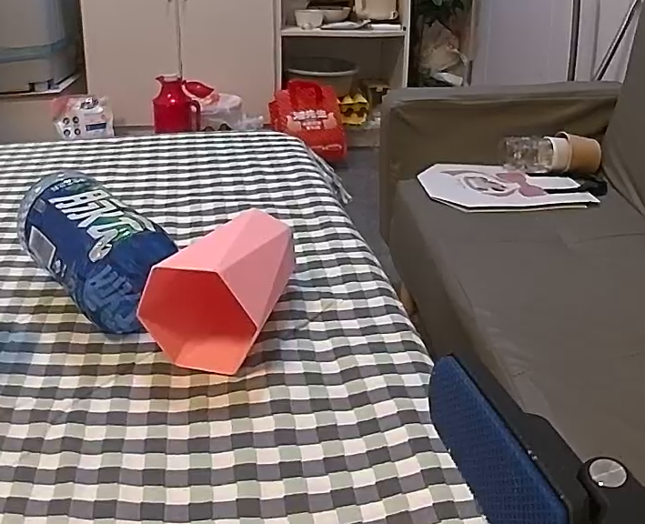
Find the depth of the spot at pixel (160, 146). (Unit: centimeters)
58.3
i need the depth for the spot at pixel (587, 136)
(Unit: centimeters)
111.8
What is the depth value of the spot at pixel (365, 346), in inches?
12.6
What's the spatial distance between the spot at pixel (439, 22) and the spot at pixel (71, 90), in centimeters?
145.8
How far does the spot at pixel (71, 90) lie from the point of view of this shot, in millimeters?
1819
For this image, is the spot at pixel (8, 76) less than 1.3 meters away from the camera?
nope
